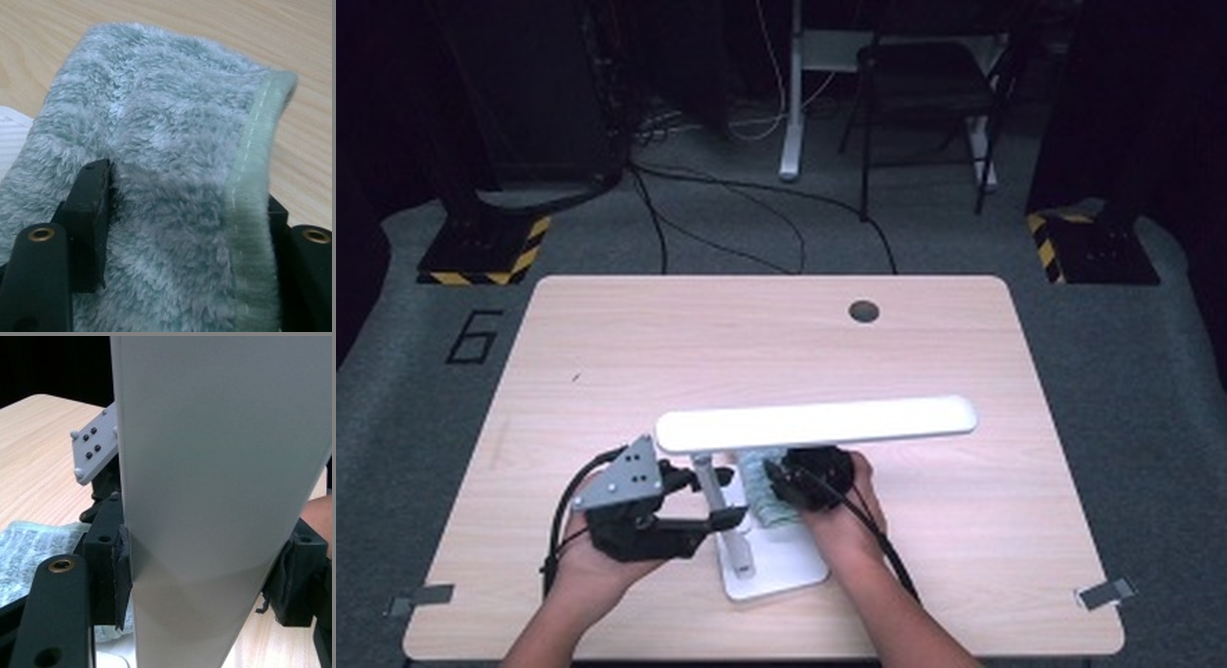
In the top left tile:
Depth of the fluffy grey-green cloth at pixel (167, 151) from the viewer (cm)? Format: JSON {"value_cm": 7.8}
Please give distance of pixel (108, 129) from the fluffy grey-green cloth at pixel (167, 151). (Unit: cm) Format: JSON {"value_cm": 2.8}
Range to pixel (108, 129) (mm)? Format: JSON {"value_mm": 96}
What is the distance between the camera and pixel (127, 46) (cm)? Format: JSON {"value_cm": 10.4}
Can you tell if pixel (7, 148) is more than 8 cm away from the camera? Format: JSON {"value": true}
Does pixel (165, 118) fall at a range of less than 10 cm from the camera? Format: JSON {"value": true}
